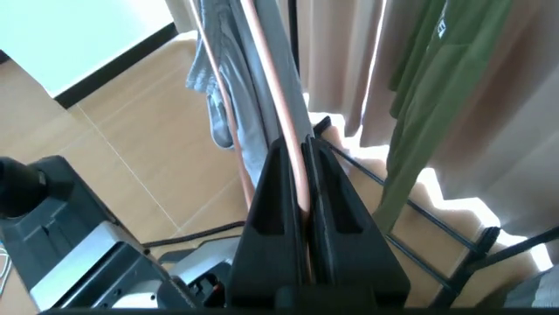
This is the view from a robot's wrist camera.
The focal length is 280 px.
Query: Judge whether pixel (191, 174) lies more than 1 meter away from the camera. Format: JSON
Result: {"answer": true}
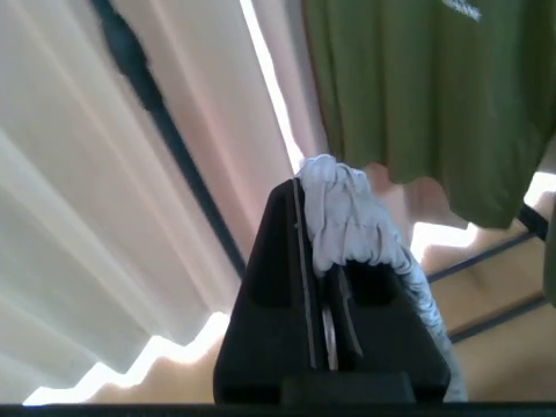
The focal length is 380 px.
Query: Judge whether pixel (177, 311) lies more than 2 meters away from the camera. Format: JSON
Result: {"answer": false}
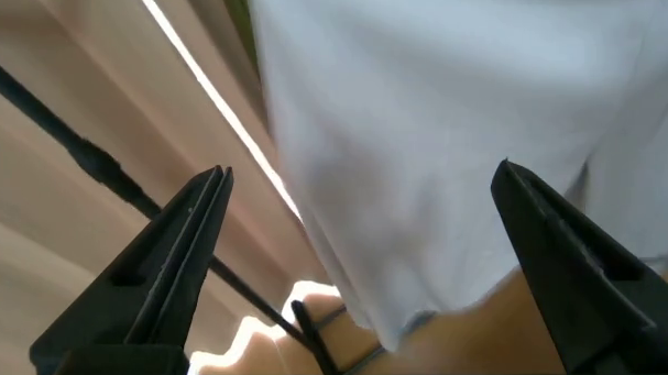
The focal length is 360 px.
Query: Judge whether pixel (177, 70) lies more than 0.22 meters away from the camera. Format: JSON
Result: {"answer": true}
